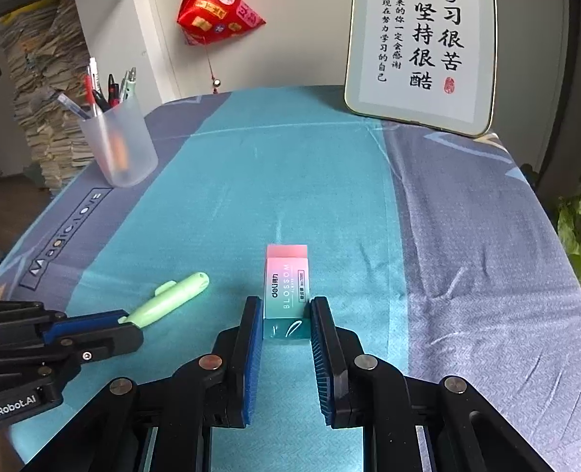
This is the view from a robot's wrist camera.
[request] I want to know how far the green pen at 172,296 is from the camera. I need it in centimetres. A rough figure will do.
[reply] ~18 cm
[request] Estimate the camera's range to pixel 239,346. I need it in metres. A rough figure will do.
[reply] ~0.08 m
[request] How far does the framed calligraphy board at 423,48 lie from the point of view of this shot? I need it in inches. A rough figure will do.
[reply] ~11 in
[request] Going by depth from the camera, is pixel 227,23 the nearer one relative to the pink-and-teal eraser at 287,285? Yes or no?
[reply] no
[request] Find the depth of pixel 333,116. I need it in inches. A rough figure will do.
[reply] ~14 in
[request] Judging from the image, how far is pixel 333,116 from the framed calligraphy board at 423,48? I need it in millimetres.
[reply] ~151 mm
